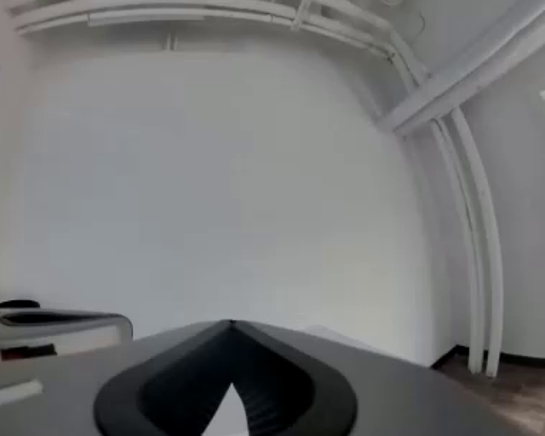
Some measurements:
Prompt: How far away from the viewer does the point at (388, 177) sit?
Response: roughly 1.58 m

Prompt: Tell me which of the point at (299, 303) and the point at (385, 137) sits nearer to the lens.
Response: the point at (299, 303)

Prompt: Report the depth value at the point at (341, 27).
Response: roughly 1.35 m

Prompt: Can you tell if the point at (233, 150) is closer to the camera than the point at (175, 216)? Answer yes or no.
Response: no

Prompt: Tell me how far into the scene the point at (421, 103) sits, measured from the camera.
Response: roughly 1.33 m

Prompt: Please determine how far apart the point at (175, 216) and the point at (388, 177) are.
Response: roughly 1.51 m

